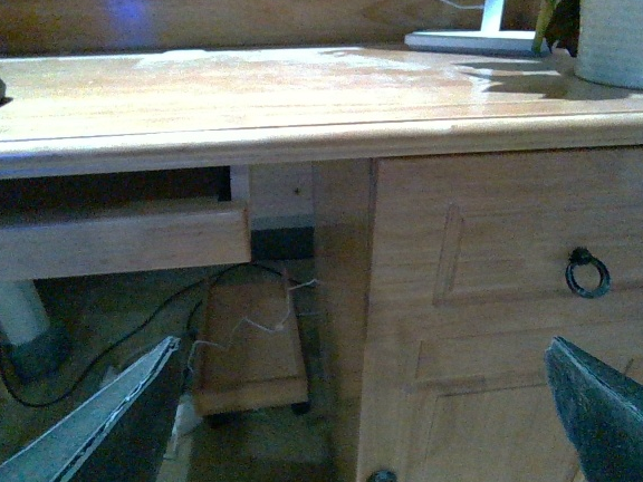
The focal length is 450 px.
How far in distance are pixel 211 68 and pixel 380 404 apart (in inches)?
18.18

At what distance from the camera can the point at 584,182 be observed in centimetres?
37.0

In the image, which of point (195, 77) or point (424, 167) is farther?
point (195, 77)

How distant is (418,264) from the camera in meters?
0.40

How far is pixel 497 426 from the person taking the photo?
0.55 m

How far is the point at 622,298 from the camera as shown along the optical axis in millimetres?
451

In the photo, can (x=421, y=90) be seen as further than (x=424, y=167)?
Yes

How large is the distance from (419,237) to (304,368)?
30.95 inches

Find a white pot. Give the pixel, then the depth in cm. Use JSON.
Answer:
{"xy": [630, 32], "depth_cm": 40.7}

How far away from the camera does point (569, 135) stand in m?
0.34

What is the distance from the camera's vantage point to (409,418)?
520 mm

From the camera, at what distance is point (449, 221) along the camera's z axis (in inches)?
14.76

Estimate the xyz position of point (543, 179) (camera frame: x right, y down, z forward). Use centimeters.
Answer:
(18.2, -5.1, 36.4)

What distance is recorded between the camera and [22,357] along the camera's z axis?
46.87 inches

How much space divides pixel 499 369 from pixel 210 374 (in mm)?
791

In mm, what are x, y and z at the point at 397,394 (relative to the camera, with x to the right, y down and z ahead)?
(86, 173, 494)

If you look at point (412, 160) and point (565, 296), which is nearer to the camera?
point (412, 160)
